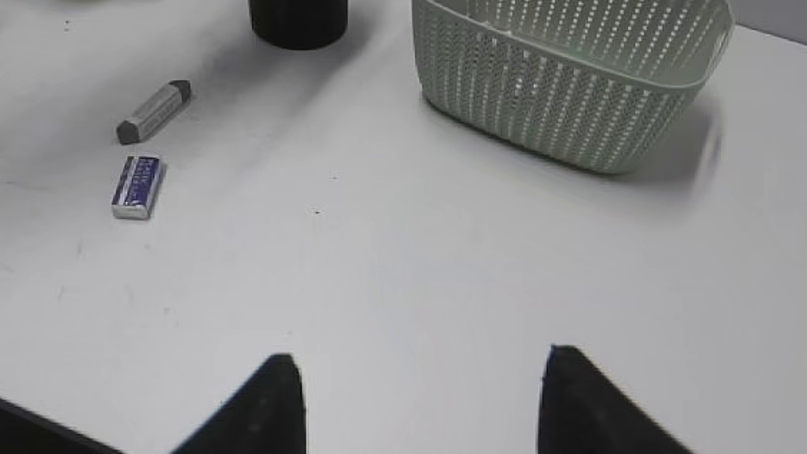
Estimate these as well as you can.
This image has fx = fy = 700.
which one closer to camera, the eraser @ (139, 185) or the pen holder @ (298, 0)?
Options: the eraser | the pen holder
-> the eraser
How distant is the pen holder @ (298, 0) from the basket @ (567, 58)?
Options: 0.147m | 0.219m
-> 0.219m
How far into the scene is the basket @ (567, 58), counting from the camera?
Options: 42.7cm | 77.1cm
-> 42.7cm
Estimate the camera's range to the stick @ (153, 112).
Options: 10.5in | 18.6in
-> 18.6in
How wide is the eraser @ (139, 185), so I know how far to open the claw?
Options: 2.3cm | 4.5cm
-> 2.3cm
